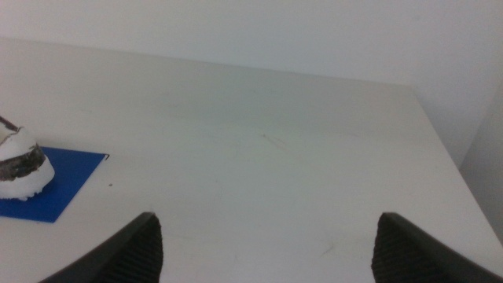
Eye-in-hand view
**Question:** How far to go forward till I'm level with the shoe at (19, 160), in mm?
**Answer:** 183 mm.

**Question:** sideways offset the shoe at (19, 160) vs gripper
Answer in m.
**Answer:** Left by 0.208 m.

